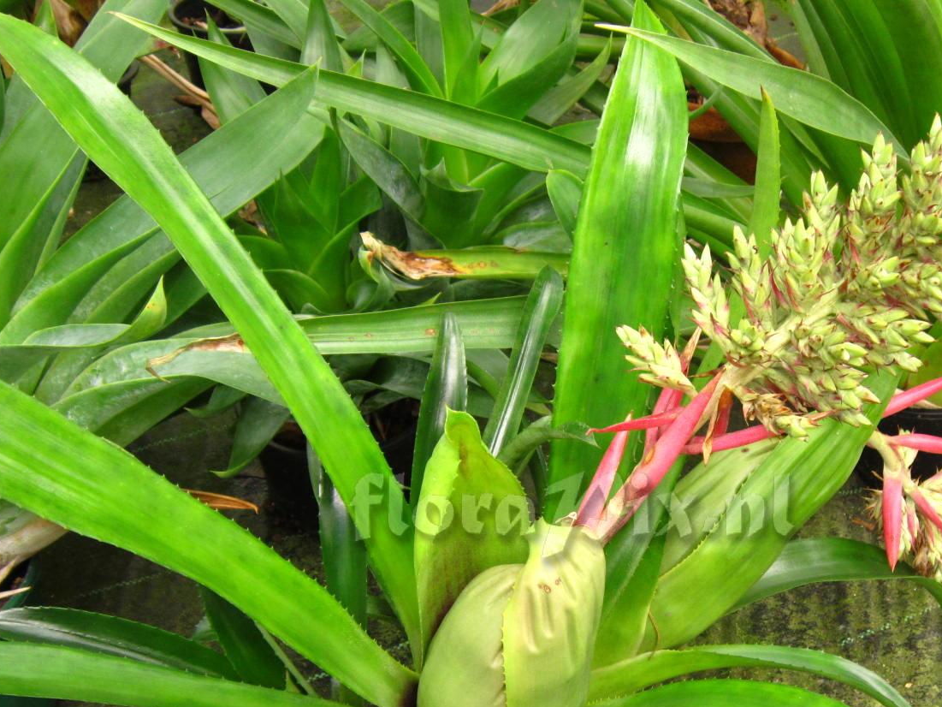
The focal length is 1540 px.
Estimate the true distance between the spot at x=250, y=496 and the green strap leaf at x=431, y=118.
43.9 cm.

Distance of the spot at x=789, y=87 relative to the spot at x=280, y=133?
32.3 cm.

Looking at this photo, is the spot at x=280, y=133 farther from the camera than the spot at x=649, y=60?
Yes.

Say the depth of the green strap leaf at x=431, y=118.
98.3 cm.

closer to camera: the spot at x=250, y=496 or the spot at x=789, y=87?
The spot at x=789, y=87.

